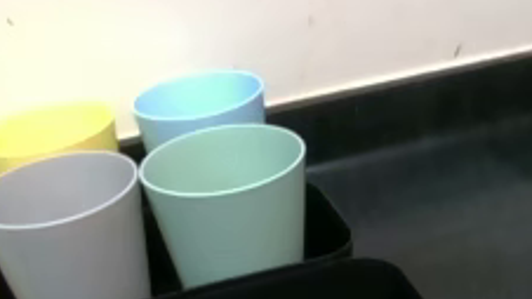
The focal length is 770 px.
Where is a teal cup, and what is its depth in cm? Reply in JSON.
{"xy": [217, 161], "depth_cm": 38.1}
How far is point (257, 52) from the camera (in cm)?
48.8
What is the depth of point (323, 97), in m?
0.51
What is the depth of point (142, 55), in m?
0.47
